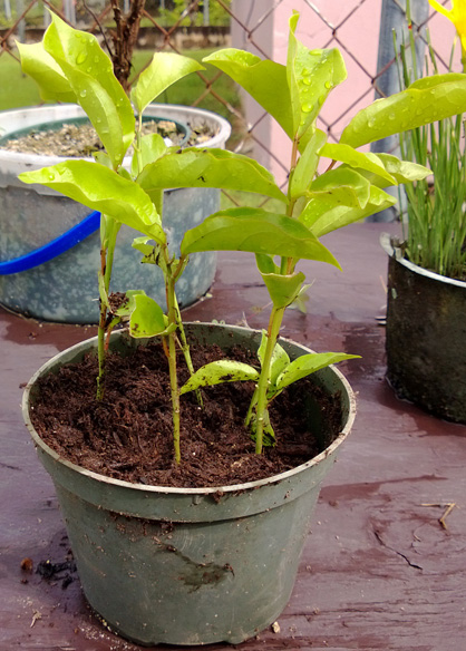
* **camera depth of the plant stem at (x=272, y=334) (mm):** 484
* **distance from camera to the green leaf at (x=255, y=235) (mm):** 420
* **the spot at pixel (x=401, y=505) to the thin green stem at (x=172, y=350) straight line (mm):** 231
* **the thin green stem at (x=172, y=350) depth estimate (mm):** 476
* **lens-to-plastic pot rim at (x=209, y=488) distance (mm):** 454
